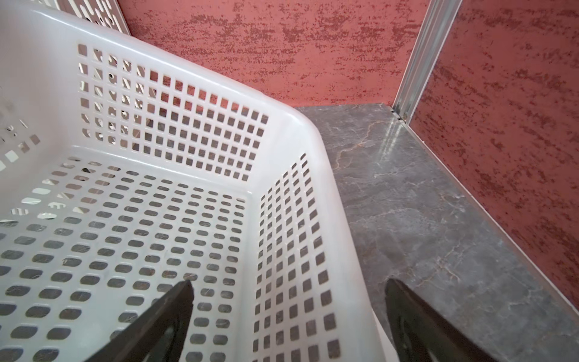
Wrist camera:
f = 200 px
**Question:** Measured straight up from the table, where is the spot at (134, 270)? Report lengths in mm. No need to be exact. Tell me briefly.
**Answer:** Its height is 52 millimetres.

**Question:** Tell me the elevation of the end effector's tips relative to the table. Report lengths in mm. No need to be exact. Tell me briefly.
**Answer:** I'd estimate 91 millimetres.

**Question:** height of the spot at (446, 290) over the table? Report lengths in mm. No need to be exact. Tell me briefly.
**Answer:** Its height is 0 millimetres.

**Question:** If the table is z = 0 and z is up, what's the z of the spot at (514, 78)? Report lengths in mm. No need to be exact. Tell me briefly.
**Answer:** It's 98 millimetres up.

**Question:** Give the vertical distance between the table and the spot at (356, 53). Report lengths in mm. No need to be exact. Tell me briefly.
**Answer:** It's 80 millimetres up.

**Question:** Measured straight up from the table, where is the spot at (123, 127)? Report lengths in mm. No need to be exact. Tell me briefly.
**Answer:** It's 91 millimetres up.

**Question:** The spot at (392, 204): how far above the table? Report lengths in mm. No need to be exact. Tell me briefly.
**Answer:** It's 0 millimetres up.

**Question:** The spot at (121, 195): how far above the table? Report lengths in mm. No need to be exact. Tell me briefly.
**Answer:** Its height is 58 millimetres.

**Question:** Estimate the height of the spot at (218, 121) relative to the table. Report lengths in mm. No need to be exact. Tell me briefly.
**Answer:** Its height is 98 millimetres.

